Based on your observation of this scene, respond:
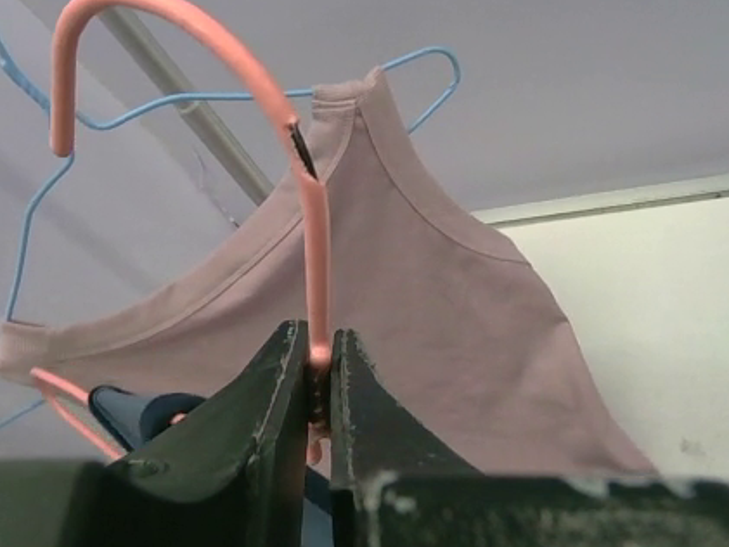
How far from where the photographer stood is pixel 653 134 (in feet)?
2.287

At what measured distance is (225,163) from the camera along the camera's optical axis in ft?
1.716

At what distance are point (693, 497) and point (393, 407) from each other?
2.51 inches

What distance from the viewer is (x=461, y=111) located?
0.707 m

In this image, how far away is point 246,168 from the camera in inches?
20.92

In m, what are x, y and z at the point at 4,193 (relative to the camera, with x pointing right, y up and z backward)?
(-0.315, 0.070, -0.581)

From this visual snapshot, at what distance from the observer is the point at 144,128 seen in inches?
30.10

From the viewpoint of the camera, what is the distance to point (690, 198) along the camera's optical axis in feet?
2.353

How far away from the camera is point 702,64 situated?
619mm

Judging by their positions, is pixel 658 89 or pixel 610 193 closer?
pixel 658 89

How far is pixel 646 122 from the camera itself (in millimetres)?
685

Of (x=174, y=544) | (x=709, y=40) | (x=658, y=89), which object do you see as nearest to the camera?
(x=174, y=544)

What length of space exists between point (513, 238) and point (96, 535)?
0.769m

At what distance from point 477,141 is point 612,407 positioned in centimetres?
30.6

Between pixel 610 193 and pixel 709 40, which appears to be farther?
pixel 610 193

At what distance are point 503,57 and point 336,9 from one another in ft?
0.531

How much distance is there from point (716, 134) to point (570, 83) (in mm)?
162

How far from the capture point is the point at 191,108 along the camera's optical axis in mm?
476

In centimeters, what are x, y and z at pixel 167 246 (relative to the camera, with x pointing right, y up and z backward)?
(-22.8, 3.1, -77.8)

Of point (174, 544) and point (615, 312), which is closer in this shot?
point (174, 544)

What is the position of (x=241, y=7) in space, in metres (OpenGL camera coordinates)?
(-0.115, 0.248, -0.626)

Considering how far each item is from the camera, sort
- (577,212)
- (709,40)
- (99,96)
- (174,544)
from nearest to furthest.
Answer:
(174,544), (709,40), (99,96), (577,212)

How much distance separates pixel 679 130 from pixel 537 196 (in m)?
0.171
